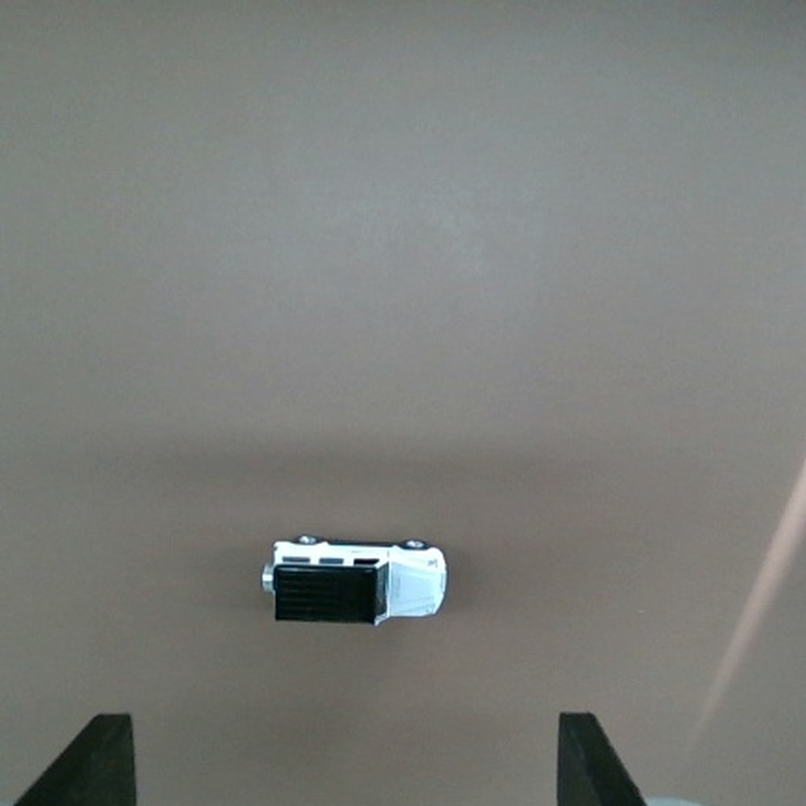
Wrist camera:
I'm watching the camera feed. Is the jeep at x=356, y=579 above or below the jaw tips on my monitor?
above

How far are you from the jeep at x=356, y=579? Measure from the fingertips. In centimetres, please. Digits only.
33.7

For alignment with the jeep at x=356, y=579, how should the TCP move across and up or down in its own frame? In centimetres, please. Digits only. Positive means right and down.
[-1.6, 5.4]

